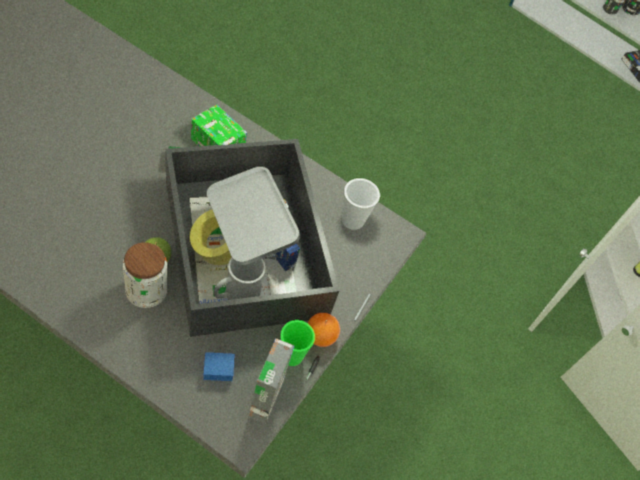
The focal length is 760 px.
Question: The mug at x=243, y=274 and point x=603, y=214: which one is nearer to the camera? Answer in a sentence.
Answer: The mug at x=243, y=274 is closest.

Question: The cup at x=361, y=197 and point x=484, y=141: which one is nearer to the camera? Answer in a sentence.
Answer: The cup at x=361, y=197 is closest.

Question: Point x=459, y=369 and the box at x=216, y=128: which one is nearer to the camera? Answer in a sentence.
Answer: The box at x=216, y=128 is closest.

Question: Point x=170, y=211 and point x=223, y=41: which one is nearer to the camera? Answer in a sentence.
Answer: Point x=170, y=211 is closest.

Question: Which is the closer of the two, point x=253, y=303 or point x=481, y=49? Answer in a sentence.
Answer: Point x=253, y=303 is closer to the camera.

